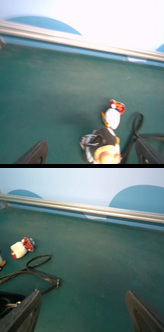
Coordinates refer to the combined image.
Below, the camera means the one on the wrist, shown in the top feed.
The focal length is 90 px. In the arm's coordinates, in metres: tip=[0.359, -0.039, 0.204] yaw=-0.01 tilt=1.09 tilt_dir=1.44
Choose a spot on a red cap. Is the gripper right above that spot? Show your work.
Red cap: at (119, 106)
Where the gripper would land: (76, 147)
Error right in the image ~ 0.119 m
Error up in the image ~ 0.101 m
Image right, in the arm's axes = (cos(yaw), sin(yaw)) = (cos(-0.01), sin(-0.01)) = (1.000, -0.010)
Image up, in the arm's axes = (-sin(yaw), cos(yaw)) = (0.010, 1.000)
Move = error right * image right + error up * image up = 0.119 * (1.000, -0.010) + 0.101 * (0.010, 1.000) = (0.120, 0.100) m
New position = tip + move = (0.359, -0.039) + (0.120, 0.100) = (0.479, 0.061) m
Length of the move = sqrt(0.120**2 + 0.100**2) = 0.156 m
Lined up (within 0.02 m)? 0.156 >= 0.02, so no
